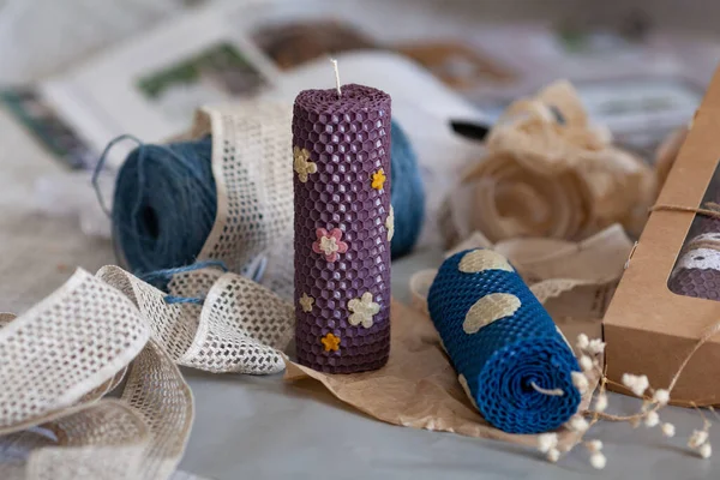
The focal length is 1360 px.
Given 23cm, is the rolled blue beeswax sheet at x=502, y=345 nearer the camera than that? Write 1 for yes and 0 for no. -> 0
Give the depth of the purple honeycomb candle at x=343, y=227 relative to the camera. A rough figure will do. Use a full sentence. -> In camera coordinates, the purple honeycomb candle at x=343, y=227 has a depth of 58cm.
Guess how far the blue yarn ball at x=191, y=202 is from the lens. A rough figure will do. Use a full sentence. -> From the look of it, the blue yarn ball at x=191, y=202 is 67cm from the camera.
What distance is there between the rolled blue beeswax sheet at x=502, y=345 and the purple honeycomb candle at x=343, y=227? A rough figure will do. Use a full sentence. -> The estimated distance from the purple honeycomb candle at x=343, y=227 to the rolled blue beeswax sheet at x=502, y=345 is 9cm.
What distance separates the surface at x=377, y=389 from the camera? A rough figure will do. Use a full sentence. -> The camera's distance to the surface at x=377, y=389 comes out to 59cm.
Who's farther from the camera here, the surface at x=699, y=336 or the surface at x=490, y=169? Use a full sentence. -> Of the two, the surface at x=699, y=336 and the surface at x=490, y=169, the farther is the surface at x=490, y=169.
